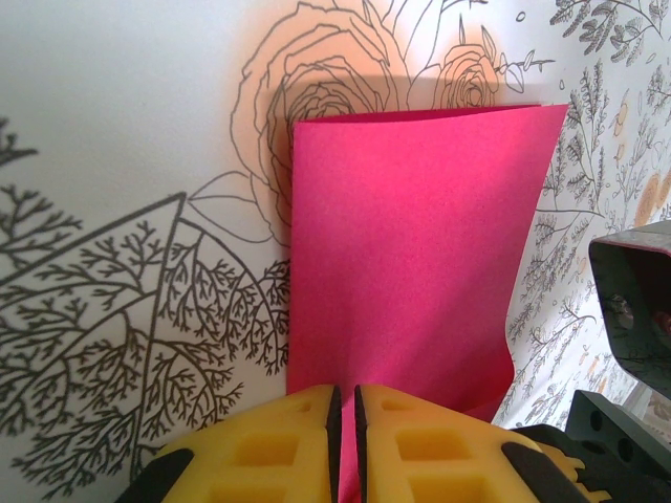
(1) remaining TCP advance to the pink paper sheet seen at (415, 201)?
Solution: 0.6 in
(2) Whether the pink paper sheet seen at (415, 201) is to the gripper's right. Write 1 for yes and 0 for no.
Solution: 1
